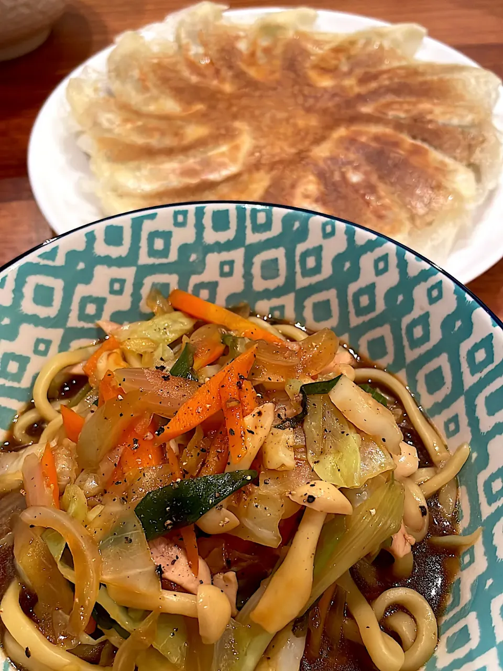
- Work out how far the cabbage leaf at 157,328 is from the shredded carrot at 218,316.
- I get 2.5 centimeters.
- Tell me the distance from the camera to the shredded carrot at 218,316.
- The shredded carrot at 218,316 sits about 35.4 centimeters away.
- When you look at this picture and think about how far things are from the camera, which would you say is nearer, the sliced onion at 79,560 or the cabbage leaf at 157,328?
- Pretty sure it's the sliced onion.
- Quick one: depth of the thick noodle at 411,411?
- Roughly 34.6 centimeters.
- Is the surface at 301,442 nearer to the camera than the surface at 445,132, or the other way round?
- the surface at 301,442
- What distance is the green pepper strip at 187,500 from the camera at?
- Depth: 27.7 centimeters.
